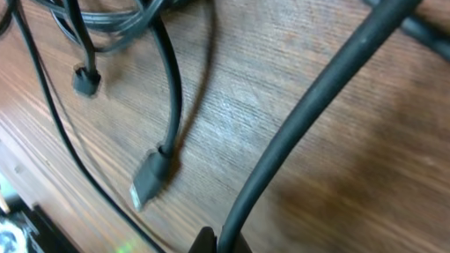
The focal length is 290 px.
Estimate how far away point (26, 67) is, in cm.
19.4
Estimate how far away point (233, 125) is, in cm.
9.1
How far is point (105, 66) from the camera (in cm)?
12.7
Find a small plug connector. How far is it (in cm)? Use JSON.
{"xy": [86, 78], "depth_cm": 11.7}
